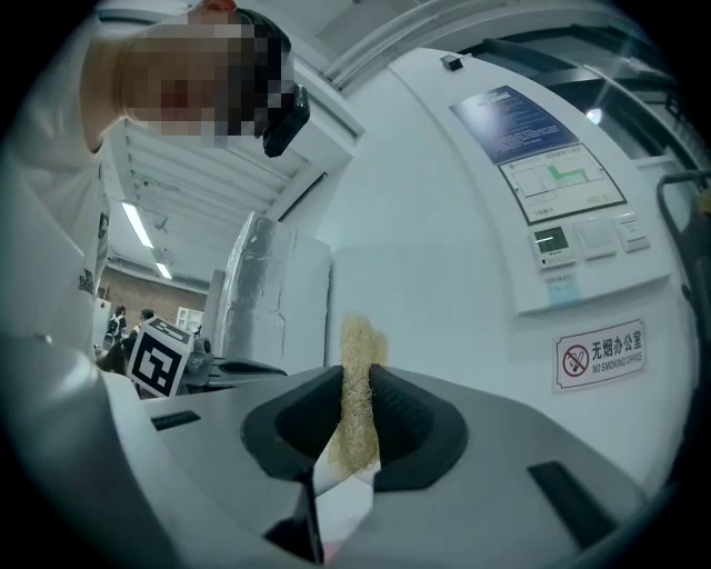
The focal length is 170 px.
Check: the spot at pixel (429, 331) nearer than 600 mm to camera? yes
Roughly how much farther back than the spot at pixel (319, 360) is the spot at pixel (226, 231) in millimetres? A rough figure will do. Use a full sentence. Behind the spot at pixel (319, 360), at a greater camera distance, sits the spot at pixel (226, 231), by 1460 mm.
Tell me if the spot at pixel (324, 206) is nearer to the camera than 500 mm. no
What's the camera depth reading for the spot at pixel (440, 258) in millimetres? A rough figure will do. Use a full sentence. The spot at pixel (440, 258) has a depth from the camera of 440 mm.
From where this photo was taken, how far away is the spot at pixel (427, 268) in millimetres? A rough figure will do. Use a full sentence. Along the camera's viewing axis, the spot at pixel (427, 268) is 461 mm out.
